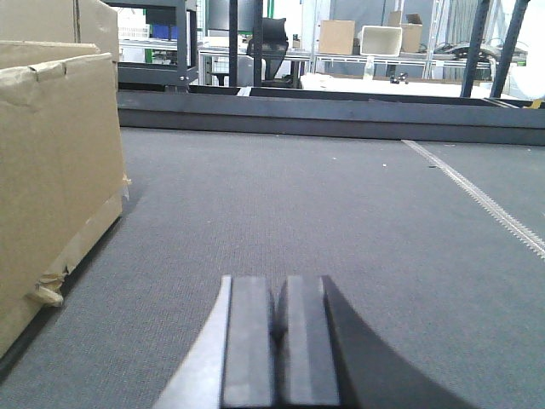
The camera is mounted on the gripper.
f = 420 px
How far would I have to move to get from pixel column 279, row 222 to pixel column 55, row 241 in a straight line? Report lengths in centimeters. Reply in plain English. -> They're about 25.8 centimeters apart.
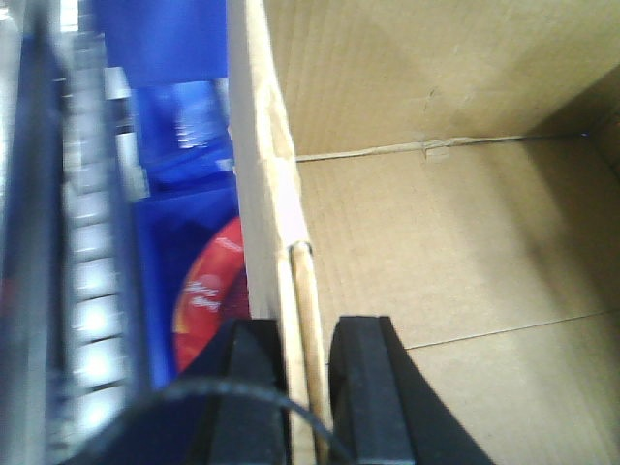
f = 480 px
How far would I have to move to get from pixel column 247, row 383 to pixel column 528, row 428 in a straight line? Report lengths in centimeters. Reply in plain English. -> They're about 26.7 centimeters apart.
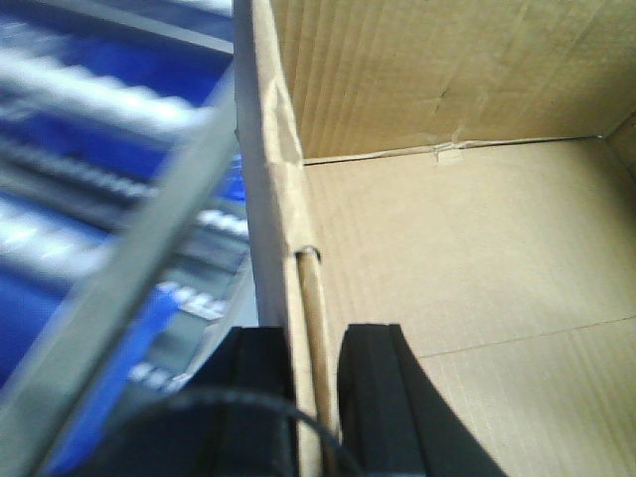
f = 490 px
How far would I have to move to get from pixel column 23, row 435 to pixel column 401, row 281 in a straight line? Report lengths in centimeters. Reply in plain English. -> They're about 24.5 centimeters apart.
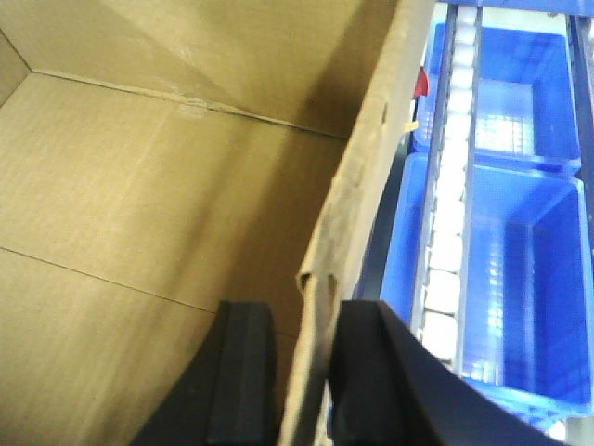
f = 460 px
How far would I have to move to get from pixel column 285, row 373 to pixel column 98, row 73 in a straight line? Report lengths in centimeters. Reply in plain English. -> They're about 28.0 centimeters apart.
